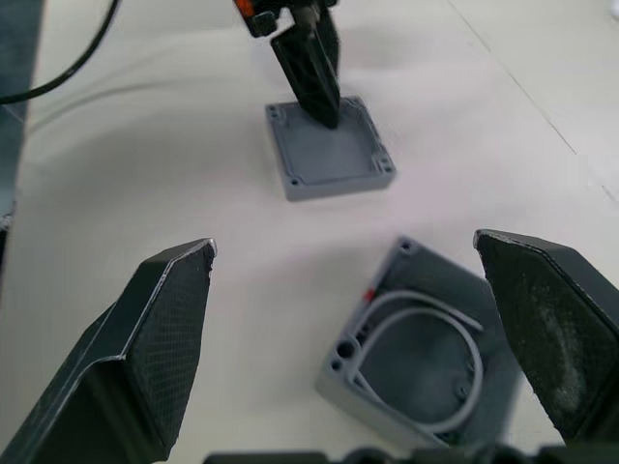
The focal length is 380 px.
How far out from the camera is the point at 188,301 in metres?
0.08

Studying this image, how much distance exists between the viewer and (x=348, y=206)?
0.791 feet

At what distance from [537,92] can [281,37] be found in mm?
257

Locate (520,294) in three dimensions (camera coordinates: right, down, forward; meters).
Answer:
(0.046, 0.015, 0.083)

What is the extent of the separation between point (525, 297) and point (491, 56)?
0.36 meters

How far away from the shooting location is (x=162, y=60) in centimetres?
29.3

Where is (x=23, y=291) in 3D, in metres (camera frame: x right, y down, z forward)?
(-0.147, 0.032, 0.190)

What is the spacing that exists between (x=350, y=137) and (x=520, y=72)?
0.22m

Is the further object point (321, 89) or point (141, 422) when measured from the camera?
point (321, 89)

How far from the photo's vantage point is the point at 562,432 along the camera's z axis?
6.8 cm

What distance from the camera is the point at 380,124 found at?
28.5 cm

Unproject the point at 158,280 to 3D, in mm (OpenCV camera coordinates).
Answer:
(-29, 10, 71)

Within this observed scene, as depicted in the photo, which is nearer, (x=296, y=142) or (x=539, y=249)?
(x=539, y=249)

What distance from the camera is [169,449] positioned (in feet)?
0.23

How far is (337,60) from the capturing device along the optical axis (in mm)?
260

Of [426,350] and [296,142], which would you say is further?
[296,142]

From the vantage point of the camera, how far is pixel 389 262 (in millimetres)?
189

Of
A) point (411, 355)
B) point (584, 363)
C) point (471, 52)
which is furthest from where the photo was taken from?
point (471, 52)

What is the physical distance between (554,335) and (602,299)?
1.2 cm

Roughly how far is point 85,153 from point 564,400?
0.890 feet

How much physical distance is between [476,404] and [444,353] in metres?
0.03

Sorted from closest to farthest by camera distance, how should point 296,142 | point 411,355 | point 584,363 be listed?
point 584,363 → point 411,355 → point 296,142

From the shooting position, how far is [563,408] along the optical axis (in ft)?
0.22
